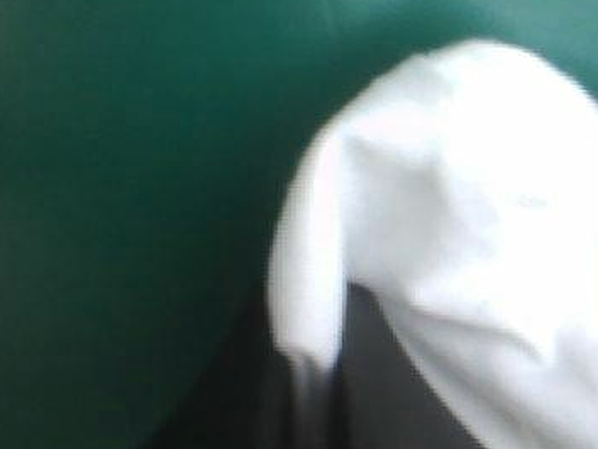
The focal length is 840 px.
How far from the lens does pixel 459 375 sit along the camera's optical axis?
0.118 meters

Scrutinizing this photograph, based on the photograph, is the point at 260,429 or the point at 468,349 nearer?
the point at 260,429

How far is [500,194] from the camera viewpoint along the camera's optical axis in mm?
106

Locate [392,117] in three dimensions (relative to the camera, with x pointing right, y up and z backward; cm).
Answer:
(1.2, 1.3, -10.3)

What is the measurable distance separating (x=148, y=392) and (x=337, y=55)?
60 millimetres

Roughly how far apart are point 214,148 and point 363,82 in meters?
0.022

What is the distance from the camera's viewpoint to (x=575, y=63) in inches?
4.31

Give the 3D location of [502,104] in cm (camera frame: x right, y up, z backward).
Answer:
(2.6, 1.5, -10.5)

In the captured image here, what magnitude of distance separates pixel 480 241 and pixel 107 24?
2.13 inches

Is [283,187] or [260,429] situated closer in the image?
[260,429]

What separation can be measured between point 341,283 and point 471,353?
0.021 meters

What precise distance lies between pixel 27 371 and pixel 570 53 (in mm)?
89

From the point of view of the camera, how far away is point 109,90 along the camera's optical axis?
0.107 metres

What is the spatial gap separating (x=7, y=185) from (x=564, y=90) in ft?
0.245

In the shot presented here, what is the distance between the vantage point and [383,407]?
0.283 ft

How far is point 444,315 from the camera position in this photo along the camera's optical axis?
0.362ft

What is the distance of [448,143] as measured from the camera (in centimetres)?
10.3

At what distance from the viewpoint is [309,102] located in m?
0.111

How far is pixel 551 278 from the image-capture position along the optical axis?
11.3cm

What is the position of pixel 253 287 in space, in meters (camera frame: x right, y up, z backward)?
(-0.007, -0.009, -0.124)
